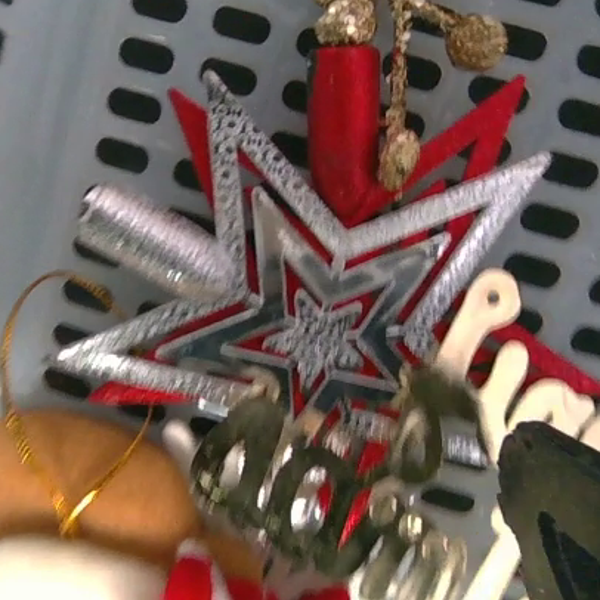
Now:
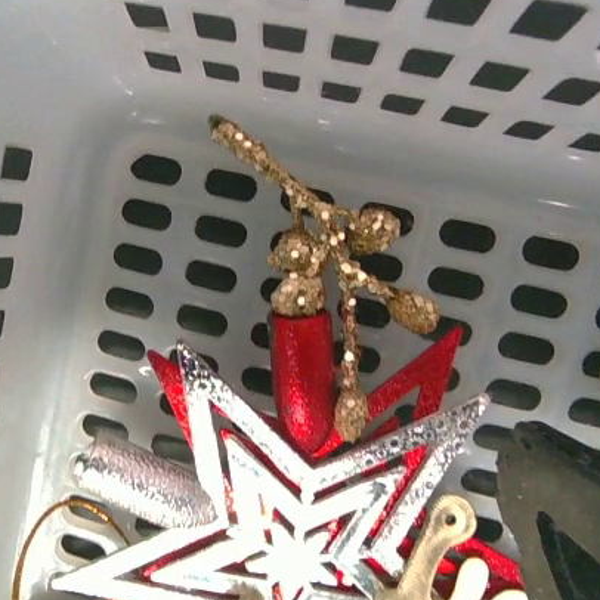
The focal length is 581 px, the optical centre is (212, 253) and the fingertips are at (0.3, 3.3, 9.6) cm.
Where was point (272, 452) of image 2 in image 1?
[303, 210]
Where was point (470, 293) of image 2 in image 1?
[531, 53]
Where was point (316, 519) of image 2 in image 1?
[347, 292]
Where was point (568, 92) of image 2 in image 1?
out of view
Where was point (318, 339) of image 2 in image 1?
[364, 77]
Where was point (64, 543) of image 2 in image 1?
[58, 333]
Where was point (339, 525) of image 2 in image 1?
[370, 300]
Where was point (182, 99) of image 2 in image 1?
out of view
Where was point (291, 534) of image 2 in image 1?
[318, 309]
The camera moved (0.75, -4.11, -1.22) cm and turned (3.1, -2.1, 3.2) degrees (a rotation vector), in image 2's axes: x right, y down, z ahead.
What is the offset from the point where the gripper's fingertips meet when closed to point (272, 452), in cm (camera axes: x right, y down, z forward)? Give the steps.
Same point in image 1: (303, 210)
Lens distortion: small
With the camera's turn undone = (303, 210) rotated by (-3.1, 2.1, -3.2) degrees = (323, 236)
Parallax in y = 236 - 452 = -216 px
Pixels from centre = 236 - 253 = -17 px
Depth = (focal length × move down - pixels from centre × move ahead) / parallax = (581 × (-4.11) - (-17) × (-1.22)) / (-216) = (-2387.91 - 20.74) / (-216) = -2408.65 / (-216) = 11.2 cm
Right of the camera = (x - centre x) × depth / focal length = (272 - 212) × 11.2 / 581 = 1.2 cm
Down from the camera = (y - centre y) × depth / focal length = (452 - 253) × 11.2 / 581 = 3.8 cm
From the fingertips = (right, down, depth) - fingertips = (1.2, 3.8, 11.2) - (0.3, 3.3, 9.6) = (0.9, 0.5, 1.6) cm
Between the fingers? maybe
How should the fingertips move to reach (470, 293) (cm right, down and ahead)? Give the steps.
Same point in image 1: (531, 53)
Lens distortion: small
With the camera's turn undone = (531, 53) rotated by (-3.1, 2.1, -3.2) degrees = (542, 66)
Parallax in y = 66 - 293 = -227 px
Pixels from centre = 66 - 253 = -187 px
Depth = (focal length × move down - pixels from centre × move ahead) / parallax = (581 × (-4.11) - (-187) × (-1.22)) / (-227) = (-2387.91 - 228.14) / (-227) = -2616.05 / (-227) = 11.5 cm
Right of the camera = (x - centre x) × depth / focal length = (470 - 212) × 11.5 / 581 = 5.1 cm
Down from the camera = (y - centre y) × depth / focal length = (293 - 253) × 11.5 / 581 = 0.8 cm
From the fingertips = (right, down, depth) - fingertips = (5.1, 0.8, 11.5) - (0.3, 3.3, 9.6) = (4.8, -2.5, 1.9) cm
Between the fingers? no
